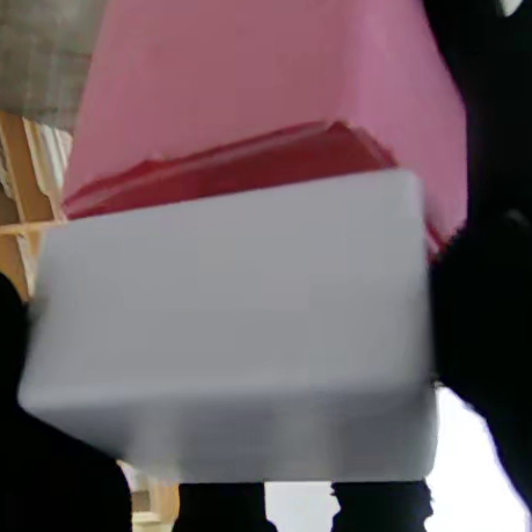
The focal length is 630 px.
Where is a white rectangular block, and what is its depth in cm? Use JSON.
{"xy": [232, 308], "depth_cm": 7.9}
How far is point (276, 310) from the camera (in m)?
0.077
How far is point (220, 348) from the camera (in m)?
0.078
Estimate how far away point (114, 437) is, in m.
0.095
